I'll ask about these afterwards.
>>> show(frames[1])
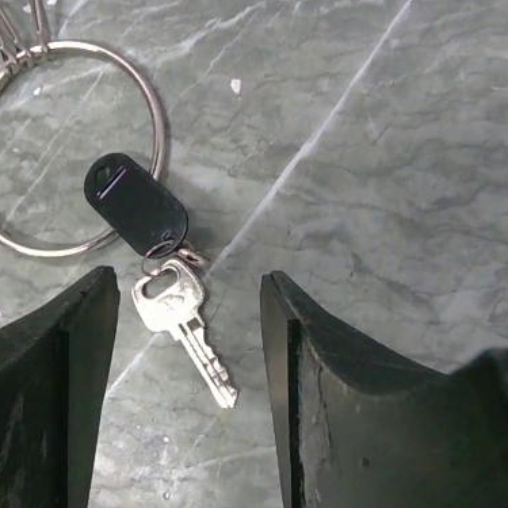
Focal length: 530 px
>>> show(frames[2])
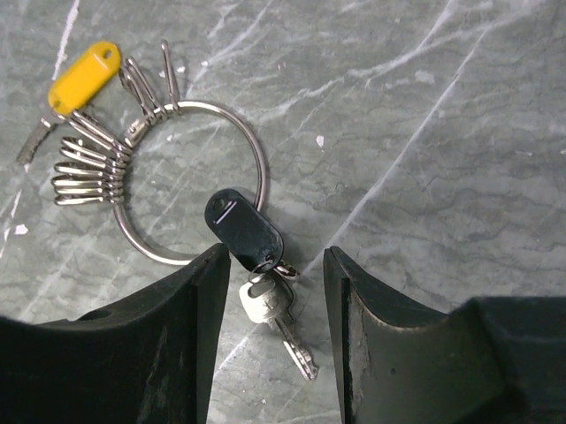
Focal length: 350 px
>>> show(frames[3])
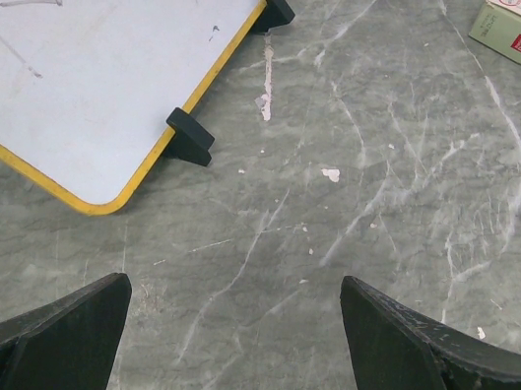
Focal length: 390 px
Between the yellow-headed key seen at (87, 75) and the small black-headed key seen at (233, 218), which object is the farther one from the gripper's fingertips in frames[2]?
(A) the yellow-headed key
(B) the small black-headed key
A
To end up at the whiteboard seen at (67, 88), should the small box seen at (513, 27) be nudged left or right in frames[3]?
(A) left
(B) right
A
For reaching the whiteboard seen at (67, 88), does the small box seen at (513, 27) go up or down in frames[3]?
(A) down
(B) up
A
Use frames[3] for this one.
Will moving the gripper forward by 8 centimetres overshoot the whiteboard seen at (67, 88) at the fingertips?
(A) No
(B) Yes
A
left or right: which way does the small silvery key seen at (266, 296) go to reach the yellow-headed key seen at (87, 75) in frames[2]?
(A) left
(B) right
A
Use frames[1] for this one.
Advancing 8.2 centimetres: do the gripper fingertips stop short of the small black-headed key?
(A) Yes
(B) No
B
